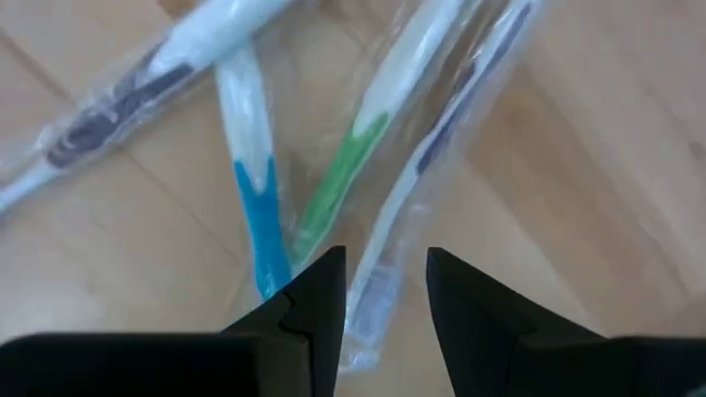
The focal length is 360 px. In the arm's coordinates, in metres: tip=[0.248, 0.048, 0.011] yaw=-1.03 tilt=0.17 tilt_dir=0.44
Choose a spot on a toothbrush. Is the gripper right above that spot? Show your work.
Toothbrush: at (238, 77)
Spot straight below the gripper: (380, 235)
Offset right in the image ≈ -0.046 m
Offset up in the image ≈ 0.054 m
Image right, in the arm's axes = (cos(yaw), sin(yaw)) = (cos(-1.03), sin(-1.03)) = (0.515, -0.857)
Image up, in the arm's axes = (-sin(yaw), cos(yaw)) = (0.857, 0.515)
Move = offset right * image right + offset up * image up = -0.046 * (0.515, -0.857) + 0.054 * (0.857, 0.515) = (0.023, 0.067) m
Target = tip + move = (0.248, 0.048) + (0.023, 0.067) = (0.271, 0.115) m
Distance to move = sqrt(0.023^2 + 0.067^2) = 0.071 m
Lined up (within 0.02 m)? 0.071 >= 0.02, so no
